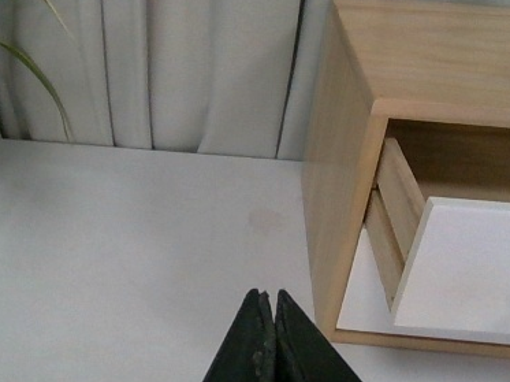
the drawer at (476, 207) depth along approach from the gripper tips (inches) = 5
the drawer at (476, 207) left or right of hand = right
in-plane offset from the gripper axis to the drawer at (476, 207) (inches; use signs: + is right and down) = (4, 2)
